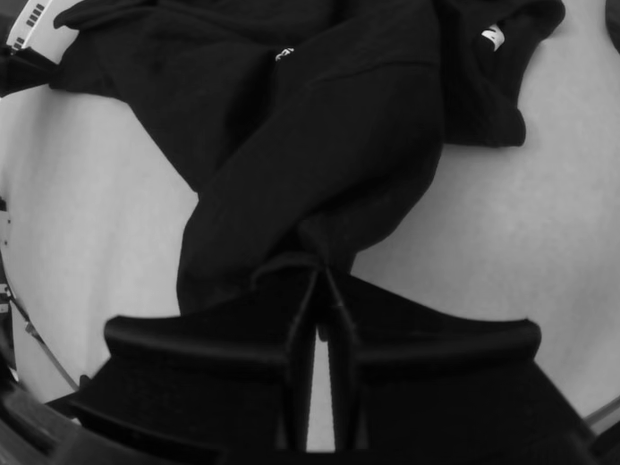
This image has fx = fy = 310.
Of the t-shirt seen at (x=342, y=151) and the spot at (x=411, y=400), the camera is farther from the t-shirt seen at (x=342, y=151).
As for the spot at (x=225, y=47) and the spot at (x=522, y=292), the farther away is the spot at (x=225, y=47).
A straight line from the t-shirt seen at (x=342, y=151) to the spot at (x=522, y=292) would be 6.4 inches long.
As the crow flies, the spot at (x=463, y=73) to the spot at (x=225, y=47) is 6.9 inches.
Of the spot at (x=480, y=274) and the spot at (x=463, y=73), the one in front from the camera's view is the spot at (x=463, y=73).
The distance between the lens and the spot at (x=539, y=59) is 6.5 inches.
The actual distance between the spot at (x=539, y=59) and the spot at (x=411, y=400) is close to 10.5 inches.
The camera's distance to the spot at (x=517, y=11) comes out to 6.1 inches.
